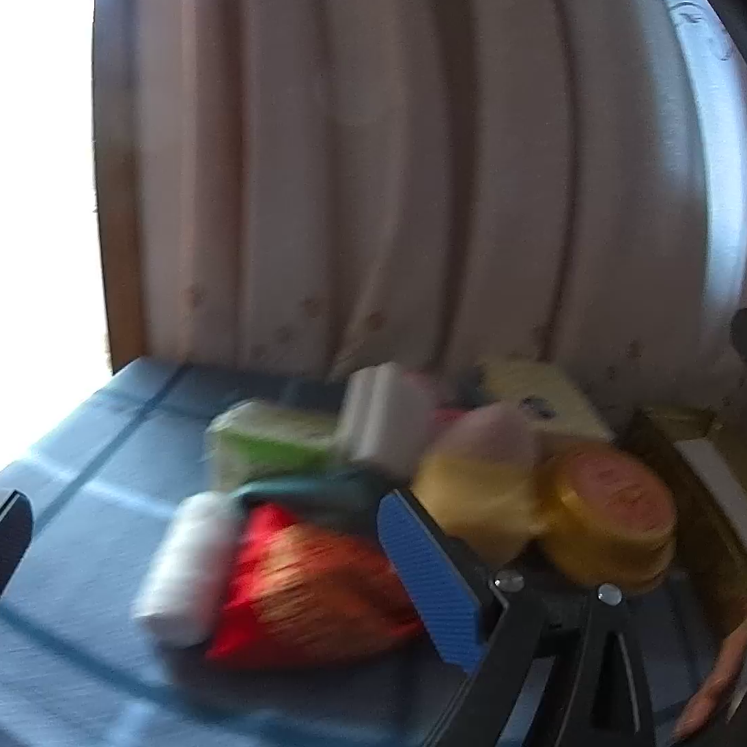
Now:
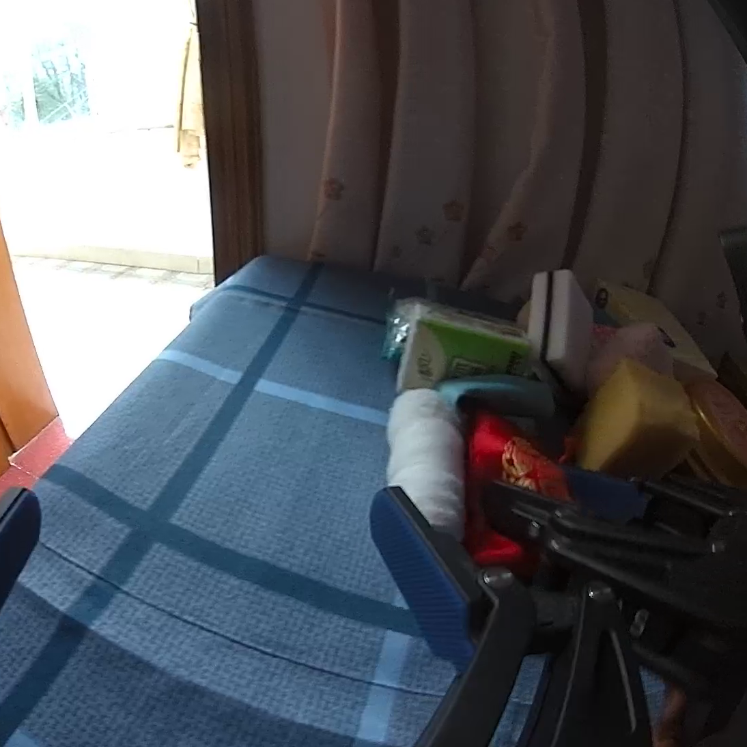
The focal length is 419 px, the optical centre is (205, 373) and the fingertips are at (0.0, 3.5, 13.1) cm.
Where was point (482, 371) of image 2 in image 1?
[285, 472]
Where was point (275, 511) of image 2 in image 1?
[66, 591]
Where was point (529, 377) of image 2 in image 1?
[335, 475]
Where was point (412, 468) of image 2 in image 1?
[163, 566]
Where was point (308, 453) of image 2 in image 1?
[109, 545]
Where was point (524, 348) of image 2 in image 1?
[324, 450]
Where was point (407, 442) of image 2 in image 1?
[169, 542]
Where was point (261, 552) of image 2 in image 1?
[46, 620]
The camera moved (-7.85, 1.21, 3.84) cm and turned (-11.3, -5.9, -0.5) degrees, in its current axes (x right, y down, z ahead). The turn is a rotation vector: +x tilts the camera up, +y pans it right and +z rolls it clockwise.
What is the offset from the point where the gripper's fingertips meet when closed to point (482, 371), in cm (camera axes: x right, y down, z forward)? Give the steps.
Match in image 1: (285, 472)
Lens distortion: too large to triangulate
Depth: about 18.2 cm
Right of the camera: about 14.3 cm
Down from the camera: about -0.1 cm
Offset = (right, down, depth) - fingertips = (14.3, -0.1, 18.2) - (0.0, 3.5, 13.1) = (14.3, -3.6, 5.1) cm
Between the fingers? no
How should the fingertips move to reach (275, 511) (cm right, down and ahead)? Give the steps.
Match in image 1: (66, 591)
Lens distortion: too large to triangulate
Depth: about 16.4 cm
Right of the camera: about 2.9 cm
Down from the camera: about 5.7 cm
Offset = (right, down, depth) - fingertips = (2.9, 5.7, 16.4) - (0.0, 3.5, 13.1) = (2.9, 2.2, 3.3) cm
Between the fingers? no
